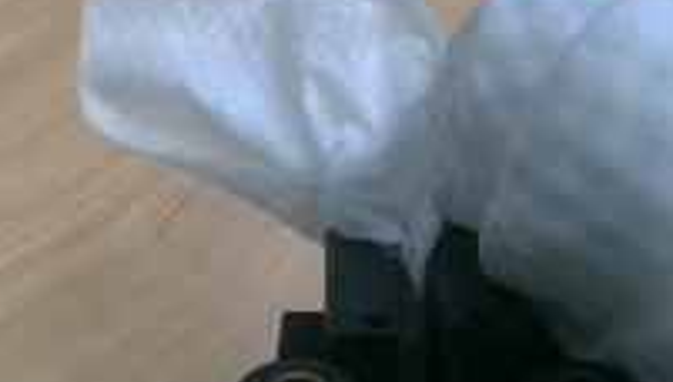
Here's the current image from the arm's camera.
**Question:** Estimate, in the real 3D scene, the distance from the white wipe at (627,182) to point (530,28). In centimeters, please. Digits only.
**Answer:** 2.4

**Question:** What distance is the white wipe at (627,182) from the camera at, in centimeters? Digits only.
**Answer:** 7.2

**Question:** Please compare point (530,28) and point (138,199) and say which is nearer to the camera.
**Answer:** point (530,28)

**Question:** the camera and point (82,155) more than 60 cm apart?
**Answer:** Nope

**Question:** Point (403,149) — depth, in centimeters? Digits only.
**Answer:** 10.0

